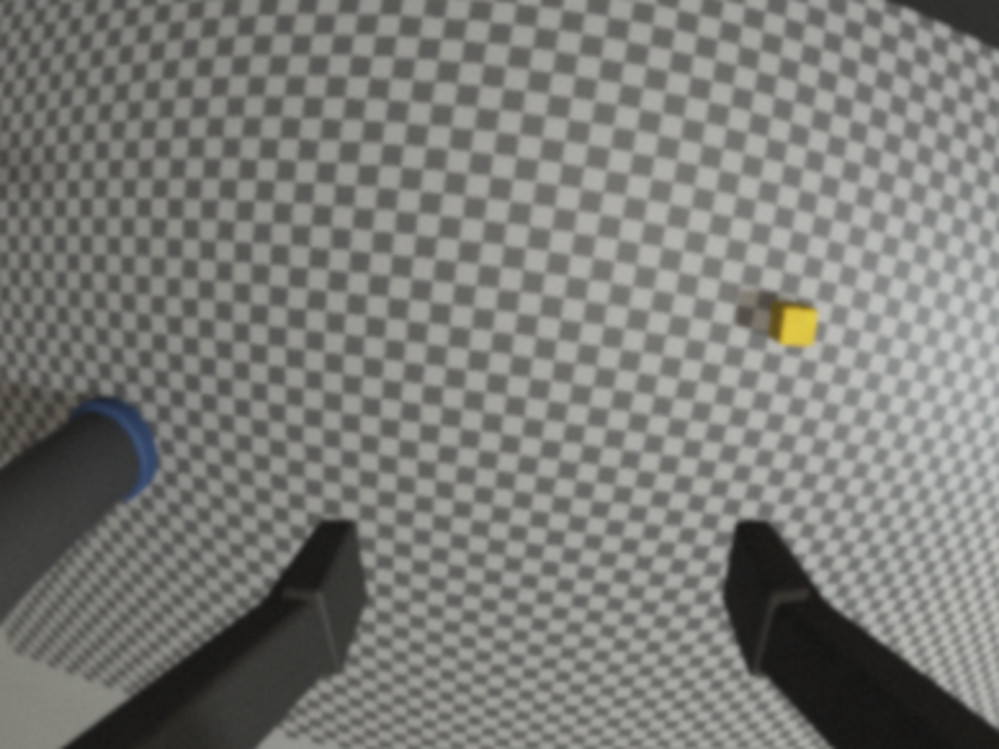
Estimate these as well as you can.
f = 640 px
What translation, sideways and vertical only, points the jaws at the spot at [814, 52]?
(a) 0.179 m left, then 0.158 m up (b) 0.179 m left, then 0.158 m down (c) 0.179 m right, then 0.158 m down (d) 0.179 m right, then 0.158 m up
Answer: d
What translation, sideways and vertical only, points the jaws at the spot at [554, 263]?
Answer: 0.006 m right, then 0.005 m up
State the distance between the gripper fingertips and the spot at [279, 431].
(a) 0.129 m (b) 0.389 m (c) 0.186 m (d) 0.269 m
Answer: b
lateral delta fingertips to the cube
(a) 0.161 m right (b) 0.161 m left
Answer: a
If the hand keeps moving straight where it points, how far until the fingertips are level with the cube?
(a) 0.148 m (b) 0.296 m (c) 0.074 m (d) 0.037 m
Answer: b
